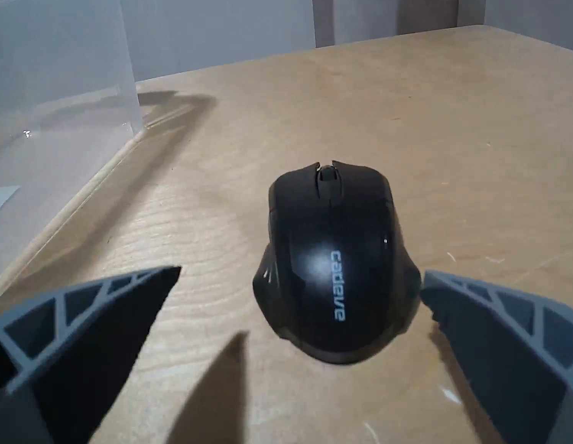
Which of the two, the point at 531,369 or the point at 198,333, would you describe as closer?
the point at 531,369

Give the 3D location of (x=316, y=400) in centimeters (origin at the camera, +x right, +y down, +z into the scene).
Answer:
(1.1, 6.6, 13.9)

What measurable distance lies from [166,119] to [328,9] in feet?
4.524

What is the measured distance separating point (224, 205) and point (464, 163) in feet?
0.536

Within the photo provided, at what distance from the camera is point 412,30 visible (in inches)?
63.43

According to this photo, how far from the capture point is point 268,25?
1.246 metres

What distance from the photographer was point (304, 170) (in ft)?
0.657

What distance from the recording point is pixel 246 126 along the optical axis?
1.064 ft

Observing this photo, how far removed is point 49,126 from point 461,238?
25.2cm

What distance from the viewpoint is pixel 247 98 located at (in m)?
0.377

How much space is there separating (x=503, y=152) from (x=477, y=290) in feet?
0.664

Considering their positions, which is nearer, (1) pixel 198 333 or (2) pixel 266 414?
(2) pixel 266 414

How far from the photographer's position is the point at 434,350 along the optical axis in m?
0.147

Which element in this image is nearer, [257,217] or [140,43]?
[257,217]

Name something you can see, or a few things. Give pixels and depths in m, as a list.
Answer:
- black mouse (334, 266): 0.147 m

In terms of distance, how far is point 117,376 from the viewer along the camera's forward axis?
86mm

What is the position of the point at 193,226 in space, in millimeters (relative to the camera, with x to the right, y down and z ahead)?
(-56, 4, 225)

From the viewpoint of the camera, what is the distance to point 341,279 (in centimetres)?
14.5
